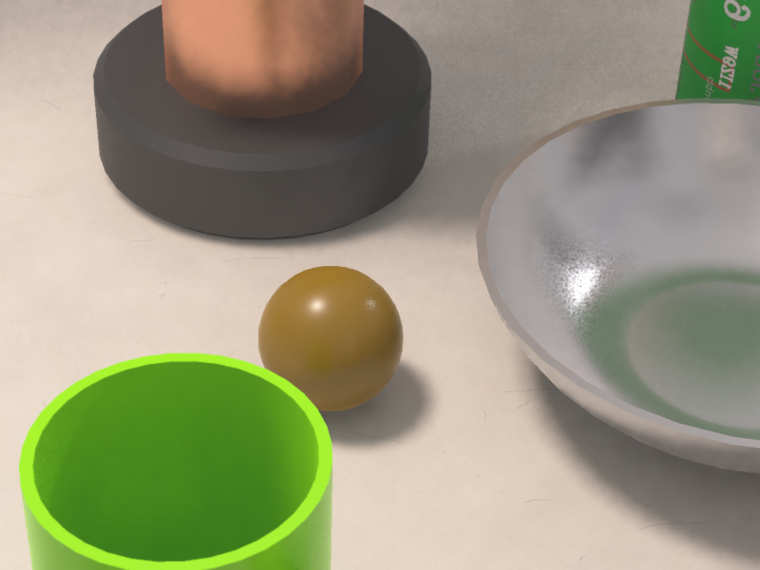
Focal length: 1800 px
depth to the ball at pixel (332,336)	50.8 cm
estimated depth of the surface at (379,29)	64.0 cm
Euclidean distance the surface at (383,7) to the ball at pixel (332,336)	24.8 cm
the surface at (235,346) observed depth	55.8 cm
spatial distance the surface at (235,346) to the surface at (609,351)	11.6 cm
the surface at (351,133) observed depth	58.8 cm
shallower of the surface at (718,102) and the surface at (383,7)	the surface at (718,102)
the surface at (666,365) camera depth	55.0 cm
